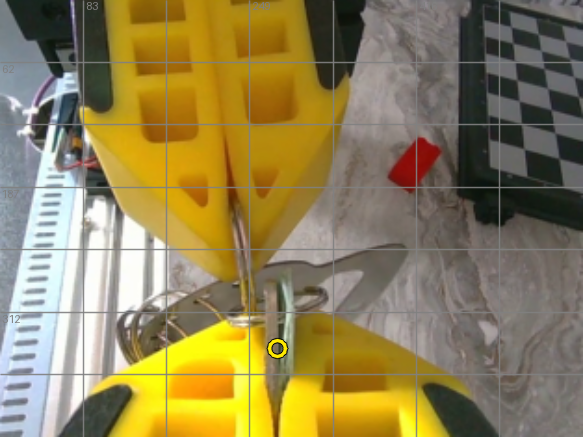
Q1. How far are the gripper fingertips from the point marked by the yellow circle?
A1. 2.2 centimetres

